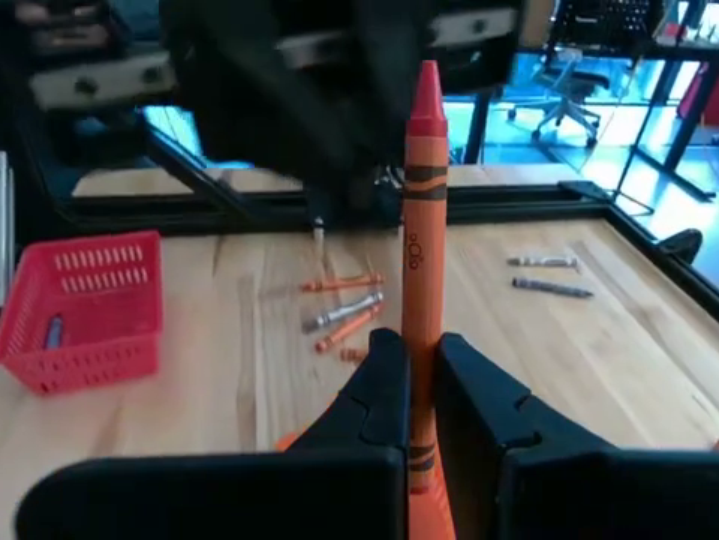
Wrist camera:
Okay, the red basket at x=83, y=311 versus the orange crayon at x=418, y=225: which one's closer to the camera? The orange crayon.
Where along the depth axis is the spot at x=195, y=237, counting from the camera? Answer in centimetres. Roughly 58.7 centimetres.
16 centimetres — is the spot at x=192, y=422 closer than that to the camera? No.
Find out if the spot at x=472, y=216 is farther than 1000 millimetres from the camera No.
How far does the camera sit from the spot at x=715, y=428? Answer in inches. Roughly 15.6 inches.
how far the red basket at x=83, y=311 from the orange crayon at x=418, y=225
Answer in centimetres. Roughly 46.9 centimetres.
